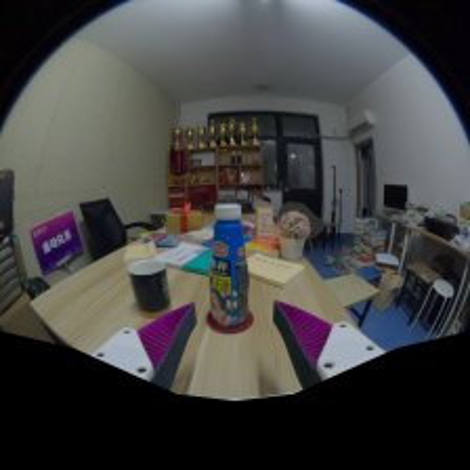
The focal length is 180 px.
> Grasp planning: width of the bottle near (x=229, y=267)? I need it in centimetres. Digits only.
5
> Find the depth of the dark cup near (x=150, y=282). I need it in centimetres. Digits only.
30
> Can you measure the bottle near (x=229, y=267) to the dark cup near (x=150, y=282)? I need it in centimetres. Digits only.
16
